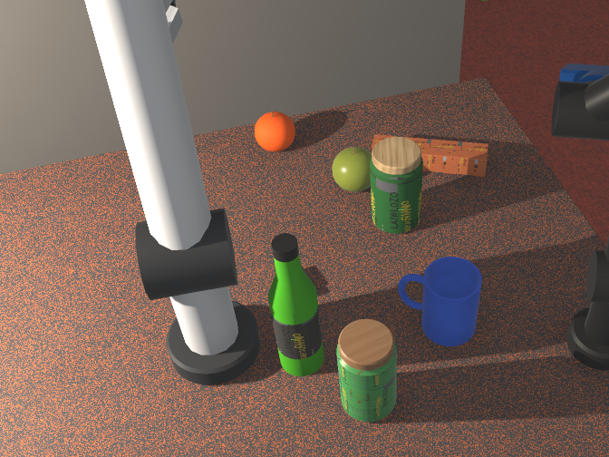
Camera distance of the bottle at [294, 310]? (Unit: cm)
Approx. 88.9 cm
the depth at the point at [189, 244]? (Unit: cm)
Approx. 84.7 cm
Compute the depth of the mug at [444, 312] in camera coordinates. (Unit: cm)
Approx. 95.0 cm
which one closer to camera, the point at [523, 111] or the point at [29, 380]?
The point at [29, 380]
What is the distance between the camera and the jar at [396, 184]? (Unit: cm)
Approx. 107.4 cm
